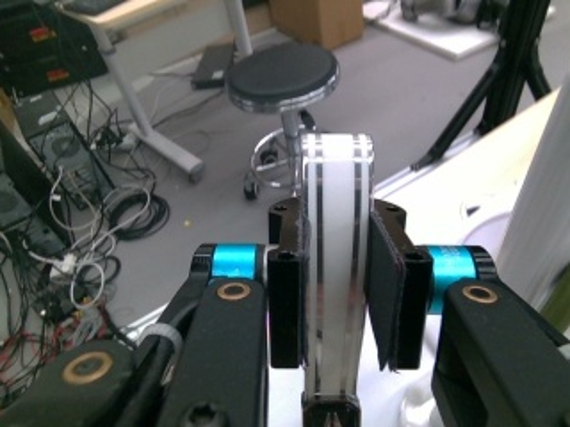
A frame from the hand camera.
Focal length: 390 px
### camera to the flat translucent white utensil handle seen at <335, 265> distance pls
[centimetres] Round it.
9 centimetres

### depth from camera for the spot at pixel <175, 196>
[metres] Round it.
1.44 metres

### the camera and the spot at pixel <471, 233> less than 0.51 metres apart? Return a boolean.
true

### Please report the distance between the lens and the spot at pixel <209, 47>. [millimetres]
2272 millimetres

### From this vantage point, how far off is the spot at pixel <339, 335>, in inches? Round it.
4 inches

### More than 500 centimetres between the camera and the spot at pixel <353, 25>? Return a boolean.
false

